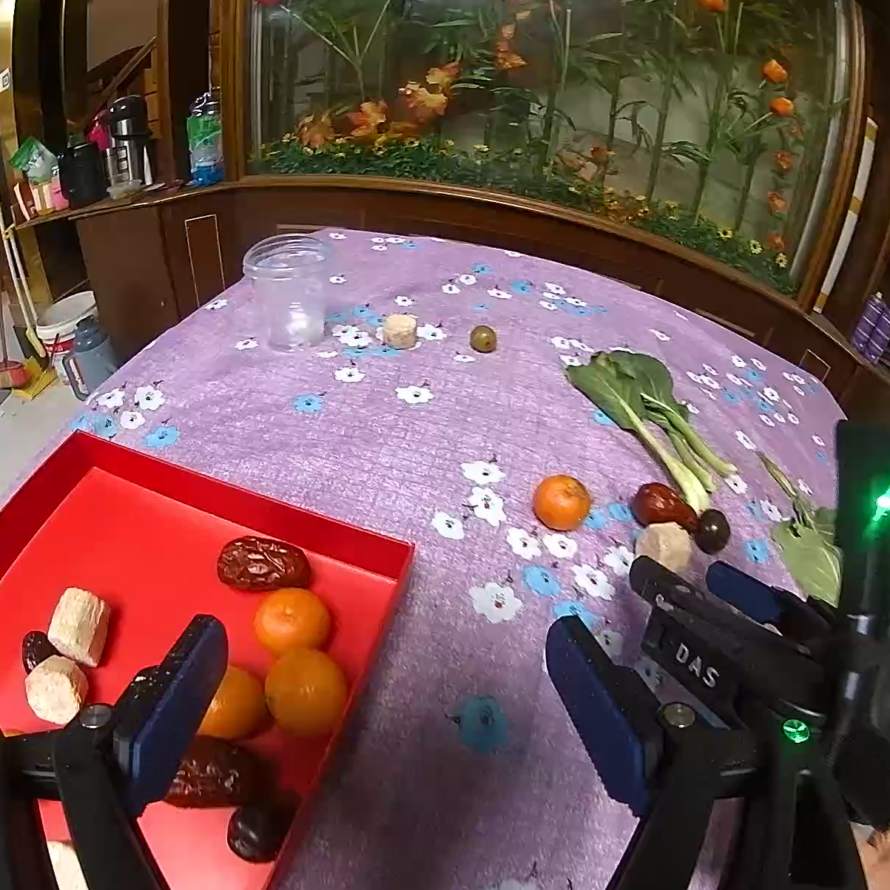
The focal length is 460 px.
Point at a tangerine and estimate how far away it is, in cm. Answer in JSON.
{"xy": [292, 618], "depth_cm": 18.5}
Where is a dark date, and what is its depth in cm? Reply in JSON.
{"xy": [251, 562], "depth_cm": 20.5}
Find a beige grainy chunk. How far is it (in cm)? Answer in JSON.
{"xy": [78, 625], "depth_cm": 17.1}
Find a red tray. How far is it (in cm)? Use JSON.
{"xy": [123, 525], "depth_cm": 24.0}
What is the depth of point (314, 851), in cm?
14.1
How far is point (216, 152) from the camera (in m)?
1.009
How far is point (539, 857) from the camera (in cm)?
13.9
